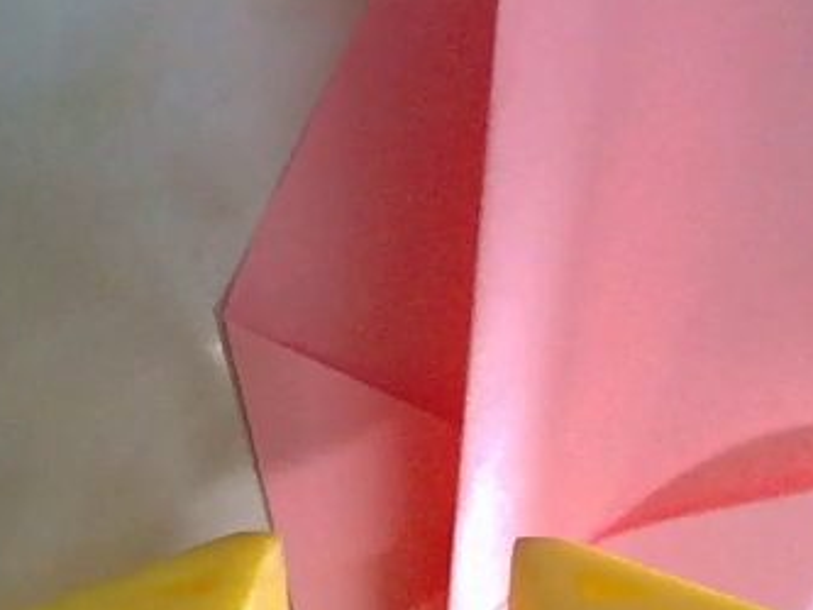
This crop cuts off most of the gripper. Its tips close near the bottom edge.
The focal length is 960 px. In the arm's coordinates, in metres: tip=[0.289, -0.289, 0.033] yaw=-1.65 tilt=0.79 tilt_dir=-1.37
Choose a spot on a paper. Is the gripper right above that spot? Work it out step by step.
Paper: pixel (557, 291)
Going straight down, the gripper lands at: (281, 508)
Gap right in the image ≈ 0.033 m
Gap up in the image ≈ 0.021 m
Image right, in the arm's axes = (cos(yaw), sin(yaw)) = (cos(-1.65), sin(-1.65)) = (-0.079, -0.997)
Image up, in the arm's axes = (-sin(yaw), cos(yaw)) = (0.997, -0.079)
Move = gap right · image right + gap up · image up = 0.033 · (-0.079, -0.997) + 0.021 · (0.997, -0.079) = (0.018, -0.035) m
Goal = tip + move = (0.289, -0.289) + (0.018, -0.035) = (0.307, -0.324) m
Length of the move = √(0.018² + (-0.035)²) = 0.039 m
Lined up (within 0.02 m)? 0.039 ≥ 0.02, so no
